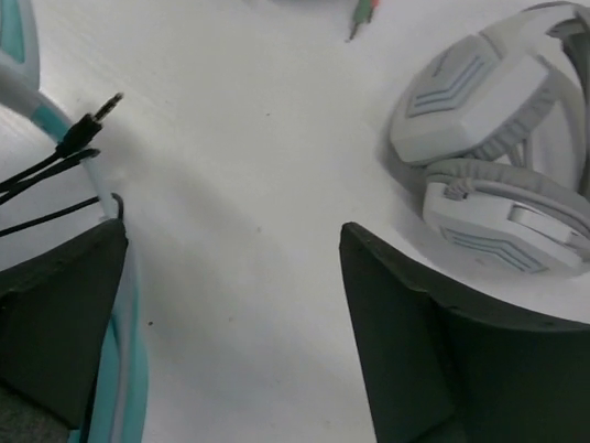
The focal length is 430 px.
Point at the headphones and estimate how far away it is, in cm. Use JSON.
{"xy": [469, 115], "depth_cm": 25.7}
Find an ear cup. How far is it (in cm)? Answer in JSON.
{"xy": [444, 172], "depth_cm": 26.2}
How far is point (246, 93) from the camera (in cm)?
30.8
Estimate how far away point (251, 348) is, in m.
0.291
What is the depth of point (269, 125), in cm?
31.0
